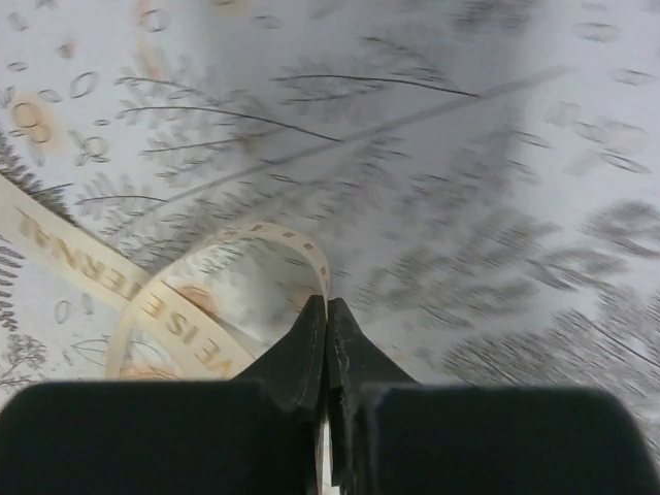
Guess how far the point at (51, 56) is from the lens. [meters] 0.136 meters
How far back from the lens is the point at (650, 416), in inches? 6.2 inches
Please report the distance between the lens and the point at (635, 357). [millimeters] 148 millimeters
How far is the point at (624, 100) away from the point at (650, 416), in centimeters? 11.3 centimeters
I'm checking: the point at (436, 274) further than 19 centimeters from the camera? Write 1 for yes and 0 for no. 0
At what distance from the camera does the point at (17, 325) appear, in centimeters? 18.3 centimeters
